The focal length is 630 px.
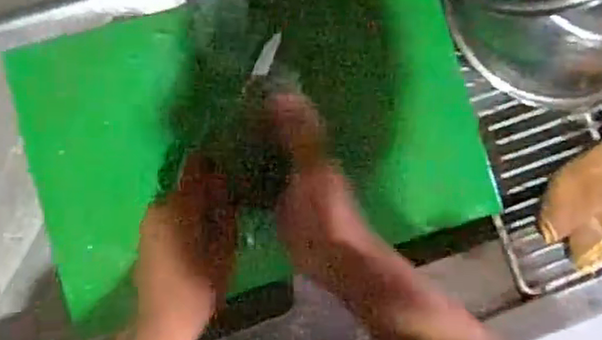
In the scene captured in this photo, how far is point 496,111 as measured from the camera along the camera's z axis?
0.667 m

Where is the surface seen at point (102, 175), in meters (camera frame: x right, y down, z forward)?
(-0.204, 0.006, 0.664)

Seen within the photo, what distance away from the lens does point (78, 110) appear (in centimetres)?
65.2

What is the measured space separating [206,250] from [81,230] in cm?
22.9

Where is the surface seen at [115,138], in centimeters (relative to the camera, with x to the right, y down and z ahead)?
(-19.1, -3.3, 66.4)

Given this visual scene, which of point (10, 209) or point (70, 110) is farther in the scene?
point (10, 209)

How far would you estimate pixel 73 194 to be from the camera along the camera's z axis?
65.6 cm

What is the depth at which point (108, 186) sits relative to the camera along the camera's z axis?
66.6 cm

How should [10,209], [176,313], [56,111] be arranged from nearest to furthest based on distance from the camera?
[176,313] < [56,111] < [10,209]

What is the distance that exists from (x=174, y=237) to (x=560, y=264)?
419 millimetres

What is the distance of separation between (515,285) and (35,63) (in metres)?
0.541

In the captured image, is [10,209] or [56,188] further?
[10,209]

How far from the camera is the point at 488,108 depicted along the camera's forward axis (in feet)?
2.195

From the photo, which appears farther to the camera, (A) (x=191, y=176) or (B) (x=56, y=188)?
(B) (x=56, y=188)

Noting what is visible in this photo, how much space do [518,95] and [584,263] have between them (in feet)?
0.624

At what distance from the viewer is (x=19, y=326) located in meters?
0.919

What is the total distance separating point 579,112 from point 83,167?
1.730 ft

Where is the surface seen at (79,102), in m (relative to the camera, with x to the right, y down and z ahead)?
(-0.224, -0.069, 0.652)

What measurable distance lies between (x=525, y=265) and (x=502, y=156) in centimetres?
12.0

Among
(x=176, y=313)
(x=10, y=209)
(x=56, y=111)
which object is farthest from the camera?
(x=10, y=209)

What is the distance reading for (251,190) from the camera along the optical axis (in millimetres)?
495

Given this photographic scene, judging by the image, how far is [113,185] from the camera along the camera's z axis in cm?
66.8

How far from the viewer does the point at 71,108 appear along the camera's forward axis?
2.133ft
